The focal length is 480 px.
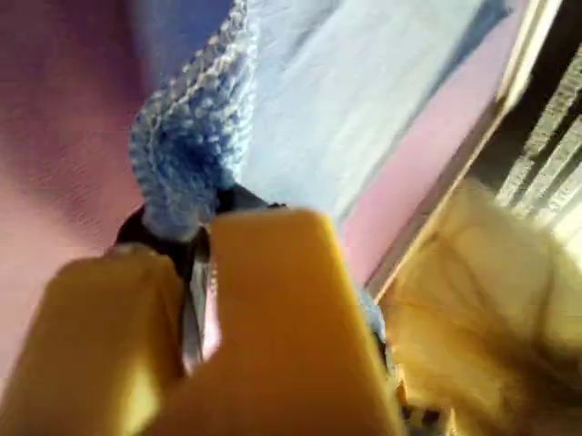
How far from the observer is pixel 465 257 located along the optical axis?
803 millimetres

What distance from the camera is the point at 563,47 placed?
599 mm

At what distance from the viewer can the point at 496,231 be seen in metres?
0.788

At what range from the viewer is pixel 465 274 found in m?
0.801

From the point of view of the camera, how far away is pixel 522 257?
758 millimetres

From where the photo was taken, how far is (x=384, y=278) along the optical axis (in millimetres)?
646

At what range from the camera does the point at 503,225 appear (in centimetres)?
78.9

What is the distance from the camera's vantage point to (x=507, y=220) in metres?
0.793

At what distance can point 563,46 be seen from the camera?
599 mm
